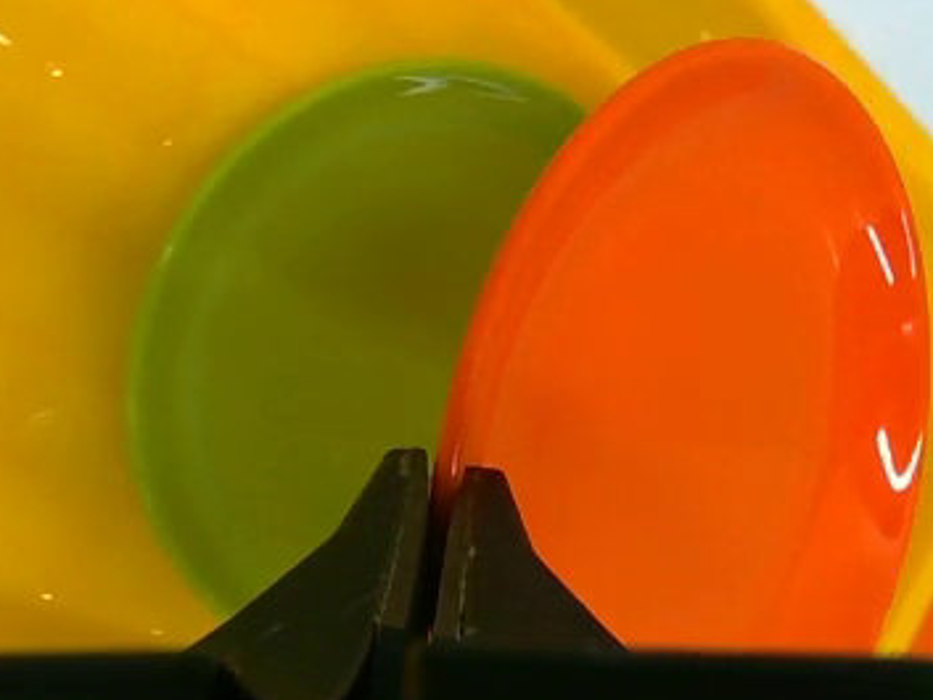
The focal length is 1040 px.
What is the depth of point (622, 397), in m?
0.187
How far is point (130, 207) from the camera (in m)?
0.222
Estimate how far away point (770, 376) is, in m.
0.212
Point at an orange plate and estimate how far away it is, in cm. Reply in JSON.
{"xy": [691, 381], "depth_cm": 19.8}
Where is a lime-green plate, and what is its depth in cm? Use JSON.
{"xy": [321, 270], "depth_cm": 24.3}
